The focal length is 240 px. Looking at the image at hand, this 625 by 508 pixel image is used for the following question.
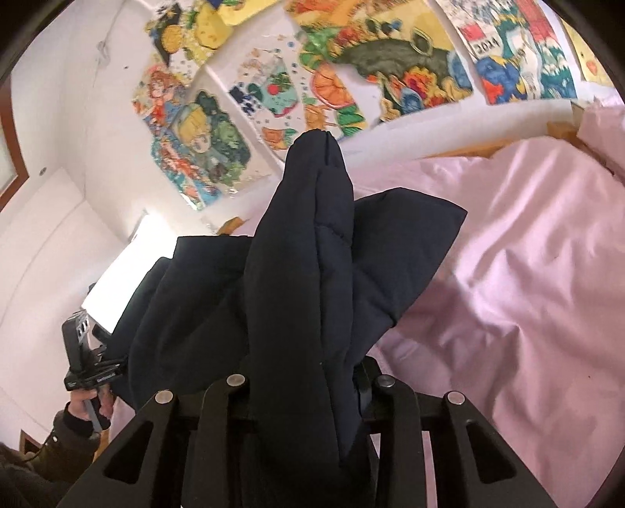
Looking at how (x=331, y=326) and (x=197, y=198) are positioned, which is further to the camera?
(x=197, y=198)

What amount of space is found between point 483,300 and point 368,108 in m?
0.466

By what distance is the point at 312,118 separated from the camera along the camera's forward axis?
1.585 ft

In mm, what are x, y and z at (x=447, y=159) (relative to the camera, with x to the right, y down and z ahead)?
(263, -215, 365)

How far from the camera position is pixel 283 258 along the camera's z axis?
3.82 inches

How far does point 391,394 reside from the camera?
7.0cm

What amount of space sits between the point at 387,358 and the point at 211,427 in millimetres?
201

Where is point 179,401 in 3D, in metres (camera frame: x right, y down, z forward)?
(-0.046, 0.046, 0.066)

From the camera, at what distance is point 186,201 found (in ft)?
3.132

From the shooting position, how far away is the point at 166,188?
93.9 cm

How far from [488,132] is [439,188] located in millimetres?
225

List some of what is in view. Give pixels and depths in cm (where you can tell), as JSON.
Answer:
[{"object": "bright window", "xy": [117, 281]}, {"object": "pink bedding", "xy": [508, 293], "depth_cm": 15.6}]

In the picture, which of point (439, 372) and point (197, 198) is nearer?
point (439, 372)

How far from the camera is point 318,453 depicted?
0.195 feet

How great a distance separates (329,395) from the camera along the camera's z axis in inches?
2.70

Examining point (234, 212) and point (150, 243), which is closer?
point (234, 212)

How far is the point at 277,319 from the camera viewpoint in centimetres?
8.6

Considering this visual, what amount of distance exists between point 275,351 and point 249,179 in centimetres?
74.6
